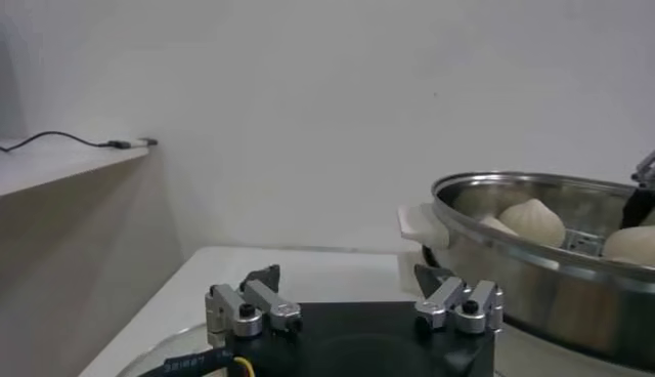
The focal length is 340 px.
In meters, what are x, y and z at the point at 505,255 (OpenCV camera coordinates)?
(0.135, 0.049, 0.258)

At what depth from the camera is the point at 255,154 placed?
0.674 metres

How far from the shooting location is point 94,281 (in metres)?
0.783

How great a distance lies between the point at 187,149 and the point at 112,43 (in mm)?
236

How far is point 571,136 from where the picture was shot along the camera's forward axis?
2.037ft

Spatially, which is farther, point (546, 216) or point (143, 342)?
point (143, 342)

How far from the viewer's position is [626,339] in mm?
221

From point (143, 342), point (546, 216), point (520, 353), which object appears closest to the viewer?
point (520, 353)

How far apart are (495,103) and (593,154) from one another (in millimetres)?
214

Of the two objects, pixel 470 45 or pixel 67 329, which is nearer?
pixel 470 45

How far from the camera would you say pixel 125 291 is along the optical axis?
2.582 ft

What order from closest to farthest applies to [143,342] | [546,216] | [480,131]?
1. [546,216]
2. [143,342]
3. [480,131]

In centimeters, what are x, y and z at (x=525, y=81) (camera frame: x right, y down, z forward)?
(34.9, -19.7, 59.7)

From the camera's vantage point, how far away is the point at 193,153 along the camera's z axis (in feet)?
2.237

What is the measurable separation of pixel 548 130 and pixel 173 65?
71.5 centimetres

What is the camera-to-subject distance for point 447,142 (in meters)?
0.640

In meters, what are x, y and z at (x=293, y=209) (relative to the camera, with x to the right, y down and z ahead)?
(-0.078, 0.037, 0.702)

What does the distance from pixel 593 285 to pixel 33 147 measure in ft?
2.665

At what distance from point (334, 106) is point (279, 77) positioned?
11.4 centimetres

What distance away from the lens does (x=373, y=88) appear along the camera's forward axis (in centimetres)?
62.1

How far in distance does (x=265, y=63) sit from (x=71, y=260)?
0.641 m

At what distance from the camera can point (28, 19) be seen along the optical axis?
63.0cm

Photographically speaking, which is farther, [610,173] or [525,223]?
[610,173]
